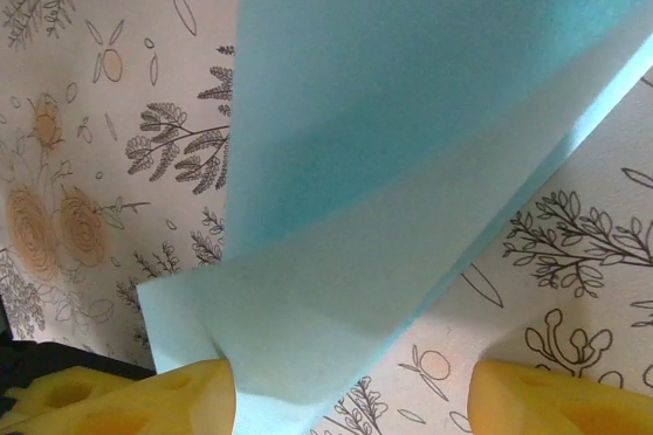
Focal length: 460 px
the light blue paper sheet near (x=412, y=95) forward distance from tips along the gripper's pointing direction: 1.3 centimetres
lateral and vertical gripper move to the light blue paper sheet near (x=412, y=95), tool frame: right by 1.0 centimetres, up by 5.5 centimetres
